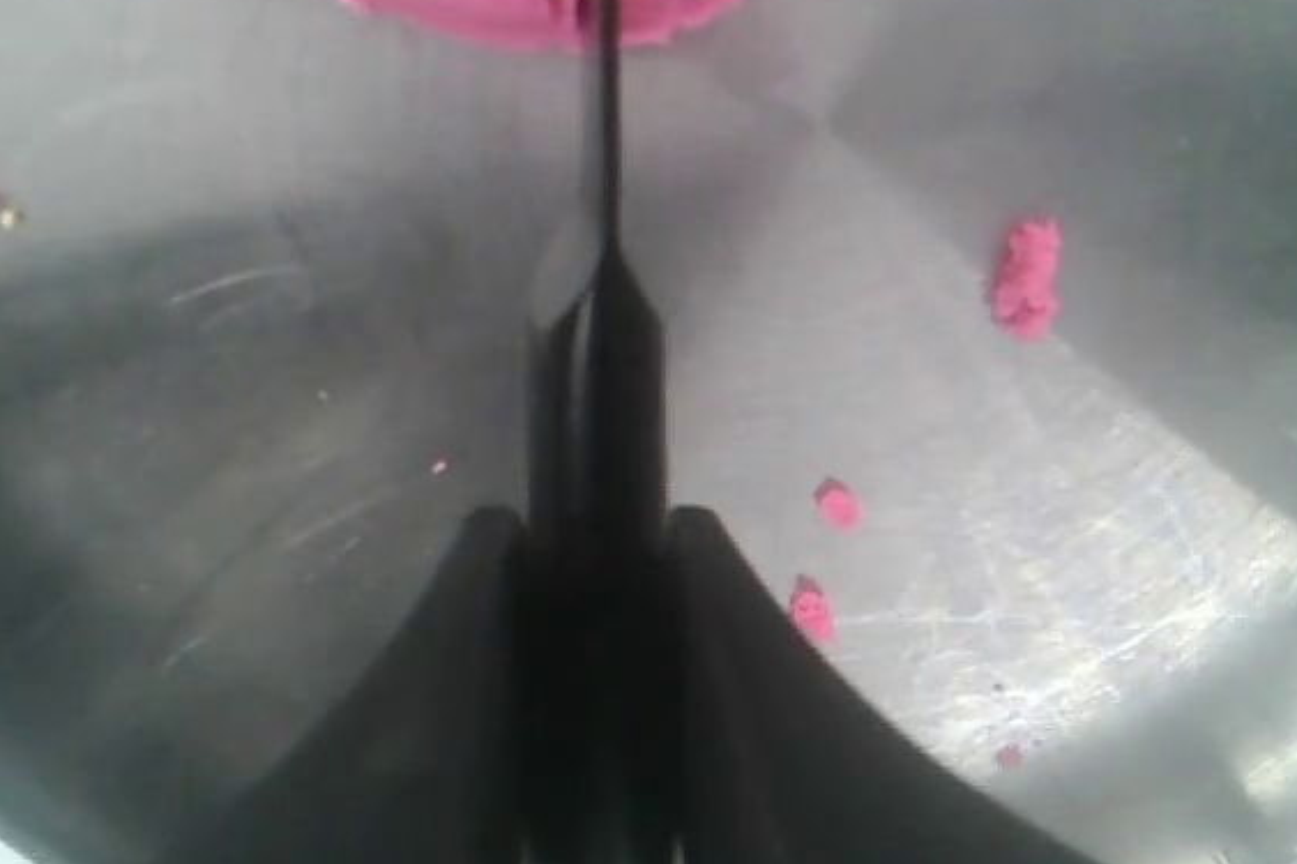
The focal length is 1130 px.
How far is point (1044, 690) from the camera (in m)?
0.165
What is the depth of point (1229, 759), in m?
0.168
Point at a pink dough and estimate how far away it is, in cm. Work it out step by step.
Pixel: (1024, 293)
Edge pixels: (1022, 337), (1027, 220)
Apparent size = sqrt((1027 - 1022)^2 + (337 - 220)^2) = 117 px
Physical size: about 1.5 cm
Distance from the camera = focal length * physical size / apparent size = 1130 * 1.5 / 117 = 14.5 cm
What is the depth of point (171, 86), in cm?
12.2
